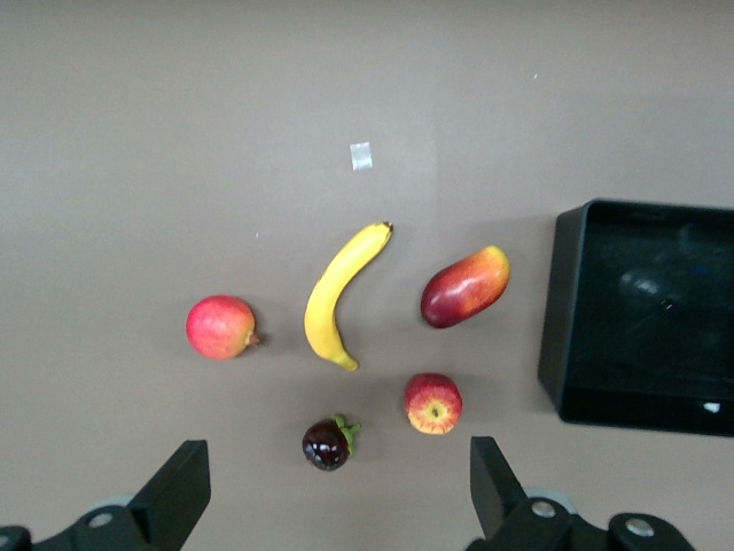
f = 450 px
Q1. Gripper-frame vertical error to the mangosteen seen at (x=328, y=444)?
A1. 16.8cm down

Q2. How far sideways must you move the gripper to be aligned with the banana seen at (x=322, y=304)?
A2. 4.7cm to the left

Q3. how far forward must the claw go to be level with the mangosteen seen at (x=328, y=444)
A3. approximately 35.8cm

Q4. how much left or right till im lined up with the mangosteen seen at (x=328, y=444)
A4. 4.1cm to the left

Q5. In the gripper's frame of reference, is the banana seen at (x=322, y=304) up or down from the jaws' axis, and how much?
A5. 0.1cm up

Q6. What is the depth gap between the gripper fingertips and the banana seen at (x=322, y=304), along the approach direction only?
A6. approximately 36.8cm

